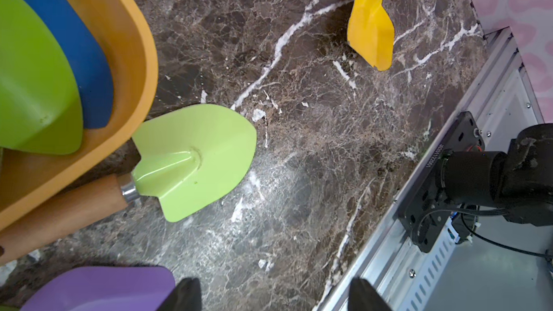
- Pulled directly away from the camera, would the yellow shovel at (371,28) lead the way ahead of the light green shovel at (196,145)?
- yes
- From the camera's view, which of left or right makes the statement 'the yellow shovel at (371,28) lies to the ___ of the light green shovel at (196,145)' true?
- right
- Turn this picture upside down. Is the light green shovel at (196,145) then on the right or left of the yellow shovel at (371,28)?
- right
